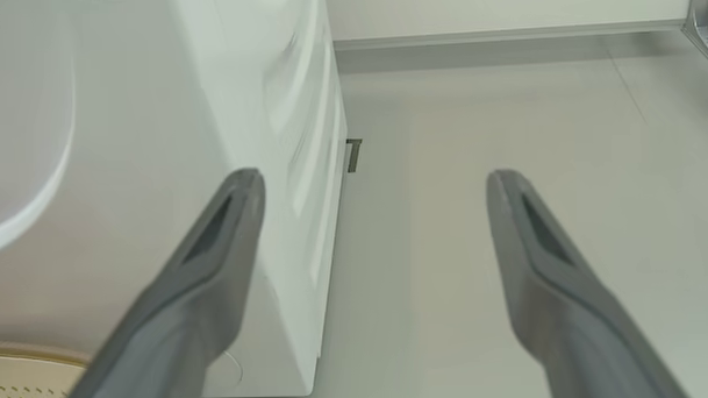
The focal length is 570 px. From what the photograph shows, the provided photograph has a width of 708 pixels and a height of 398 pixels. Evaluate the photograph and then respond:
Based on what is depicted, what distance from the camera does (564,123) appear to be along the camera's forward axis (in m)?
0.84

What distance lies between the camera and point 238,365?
503 millimetres

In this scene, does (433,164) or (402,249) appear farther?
(433,164)

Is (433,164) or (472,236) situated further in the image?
(433,164)

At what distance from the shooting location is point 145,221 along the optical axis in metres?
0.39

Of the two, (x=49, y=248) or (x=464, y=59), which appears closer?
(x=49, y=248)

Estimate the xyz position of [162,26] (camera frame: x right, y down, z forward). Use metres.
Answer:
(-0.100, -0.090, 0.288)

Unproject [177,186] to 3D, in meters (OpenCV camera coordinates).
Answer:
(-0.113, -0.008, 0.365)

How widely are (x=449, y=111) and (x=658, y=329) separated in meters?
0.44

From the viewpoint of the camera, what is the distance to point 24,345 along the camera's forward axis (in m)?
0.47

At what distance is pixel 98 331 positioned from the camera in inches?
18.73

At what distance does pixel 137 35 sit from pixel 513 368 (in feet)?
1.49

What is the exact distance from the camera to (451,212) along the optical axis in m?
0.73

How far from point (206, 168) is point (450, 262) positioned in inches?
15.27

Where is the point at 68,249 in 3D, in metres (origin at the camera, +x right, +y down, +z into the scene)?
(-0.203, 0.035, 0.408)

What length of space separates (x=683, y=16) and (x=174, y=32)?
87.5 cm

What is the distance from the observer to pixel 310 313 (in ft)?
1.79

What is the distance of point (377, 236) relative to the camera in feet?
2.35

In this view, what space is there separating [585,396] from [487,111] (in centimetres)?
85.0

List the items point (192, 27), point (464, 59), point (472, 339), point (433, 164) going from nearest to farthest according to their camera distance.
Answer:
1. point (192, 27)
2. point (472, 339)
3. point (433, 164)
4. point (464, 59)

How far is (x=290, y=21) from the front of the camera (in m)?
0.51

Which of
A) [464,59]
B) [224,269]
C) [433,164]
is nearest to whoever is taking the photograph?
[224,269]

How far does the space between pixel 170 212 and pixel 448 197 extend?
44.6cm
